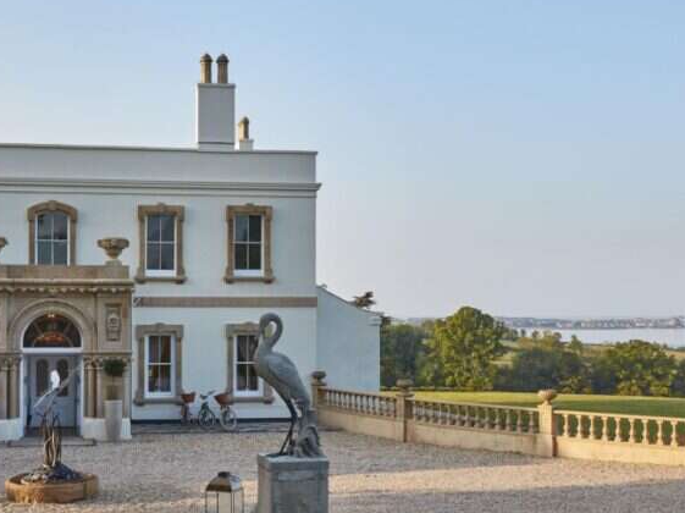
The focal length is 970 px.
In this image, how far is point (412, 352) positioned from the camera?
53.9 metres

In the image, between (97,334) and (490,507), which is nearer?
(490,507)

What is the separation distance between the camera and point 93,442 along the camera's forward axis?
67.5 feet

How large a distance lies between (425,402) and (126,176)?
9.55m

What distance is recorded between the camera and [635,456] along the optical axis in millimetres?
17981

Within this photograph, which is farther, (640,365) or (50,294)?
(640,365)

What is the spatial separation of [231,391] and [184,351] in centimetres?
156

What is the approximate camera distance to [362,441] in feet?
70.1

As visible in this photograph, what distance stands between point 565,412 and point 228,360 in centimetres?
933

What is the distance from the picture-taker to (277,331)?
9435 mm

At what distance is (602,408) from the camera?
32.2 meters

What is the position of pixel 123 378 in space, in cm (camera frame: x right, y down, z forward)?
(-483, 269, 2128)

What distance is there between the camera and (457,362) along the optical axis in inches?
1870

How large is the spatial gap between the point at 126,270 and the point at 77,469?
6288mm

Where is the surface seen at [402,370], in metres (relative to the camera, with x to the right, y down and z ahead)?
(3.21, 6.15, 52.01)

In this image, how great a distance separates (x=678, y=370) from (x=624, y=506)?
3431cm

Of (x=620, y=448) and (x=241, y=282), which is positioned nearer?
(x=620, y=448)

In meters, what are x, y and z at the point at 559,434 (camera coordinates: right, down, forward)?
(4.37, 3.58, 19.49)

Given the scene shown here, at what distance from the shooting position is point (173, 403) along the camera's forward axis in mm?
24324

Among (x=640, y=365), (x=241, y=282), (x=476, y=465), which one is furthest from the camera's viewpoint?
(x=640, y=365)

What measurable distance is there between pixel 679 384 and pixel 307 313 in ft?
83.2

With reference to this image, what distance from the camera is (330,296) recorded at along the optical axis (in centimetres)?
2654

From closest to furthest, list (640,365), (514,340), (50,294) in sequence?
(50,294)
(640,365)
(514,340)
